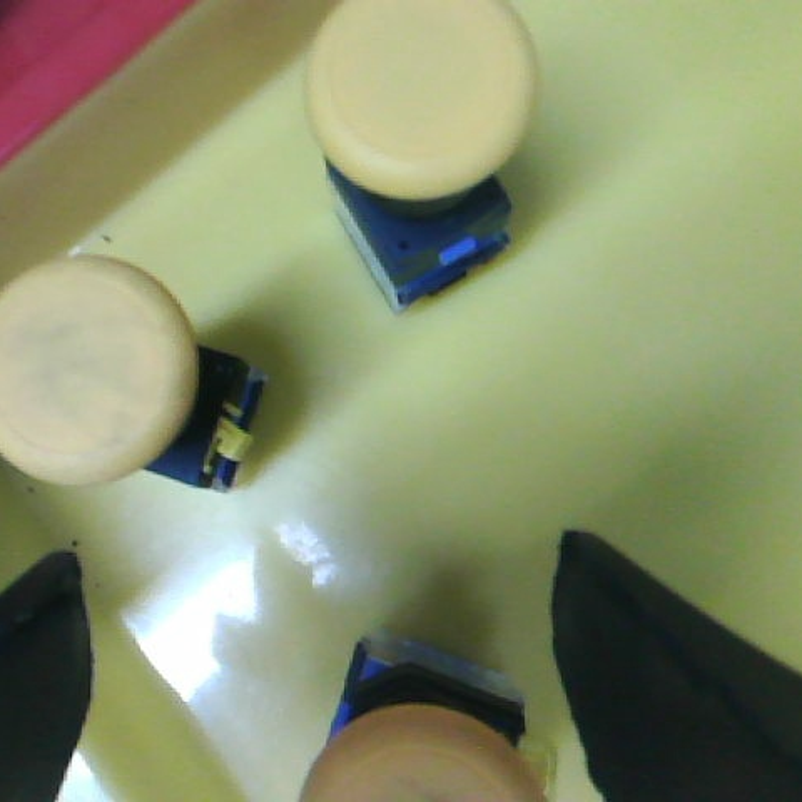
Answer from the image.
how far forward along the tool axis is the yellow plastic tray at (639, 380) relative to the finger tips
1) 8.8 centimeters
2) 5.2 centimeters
1) 8.8 centimeters
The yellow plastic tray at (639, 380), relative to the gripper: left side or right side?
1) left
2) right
2) right
